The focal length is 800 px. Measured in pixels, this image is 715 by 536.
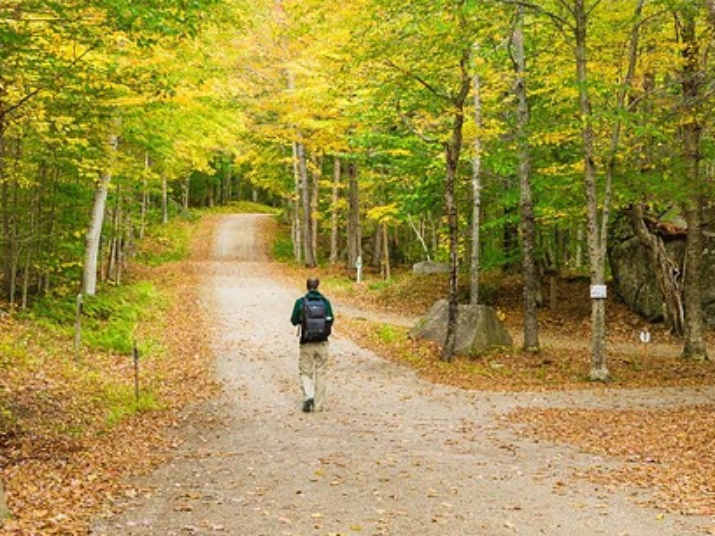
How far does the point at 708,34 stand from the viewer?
1744 cm

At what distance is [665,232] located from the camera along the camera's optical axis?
25111 millimetres

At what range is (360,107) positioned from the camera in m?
18.8

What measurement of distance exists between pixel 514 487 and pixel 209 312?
1805 cm

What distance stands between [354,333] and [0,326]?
9.10 metres

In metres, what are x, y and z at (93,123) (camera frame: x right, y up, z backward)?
(-5.57, 3.04, -17.19)

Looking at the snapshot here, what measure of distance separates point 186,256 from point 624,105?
2852cm

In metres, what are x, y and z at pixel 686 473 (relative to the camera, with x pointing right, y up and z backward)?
(3.79, -2.38, -9.16)

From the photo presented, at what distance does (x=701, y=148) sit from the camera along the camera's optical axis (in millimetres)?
18971

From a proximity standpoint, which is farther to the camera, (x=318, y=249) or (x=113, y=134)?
(x=318, y=249)

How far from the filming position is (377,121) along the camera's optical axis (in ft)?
63.9

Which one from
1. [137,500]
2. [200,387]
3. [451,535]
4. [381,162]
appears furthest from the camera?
[381,162]

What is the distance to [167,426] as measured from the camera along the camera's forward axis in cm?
1257

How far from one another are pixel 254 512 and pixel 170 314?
59.6 feet

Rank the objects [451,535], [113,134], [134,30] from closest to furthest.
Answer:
[451,535] → [134,30] → [113,134]

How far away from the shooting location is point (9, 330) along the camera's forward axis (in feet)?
58.6

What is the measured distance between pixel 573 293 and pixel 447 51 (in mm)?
14139

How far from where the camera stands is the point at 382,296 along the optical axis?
95.2 ft

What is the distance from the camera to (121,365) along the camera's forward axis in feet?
58.0

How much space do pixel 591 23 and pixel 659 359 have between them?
8.10 m

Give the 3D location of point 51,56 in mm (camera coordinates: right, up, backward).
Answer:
(-4087, 2814, -10913)

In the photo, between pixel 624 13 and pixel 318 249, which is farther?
pixel 318 249

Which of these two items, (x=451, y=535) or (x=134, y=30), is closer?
(x=451, y=535)
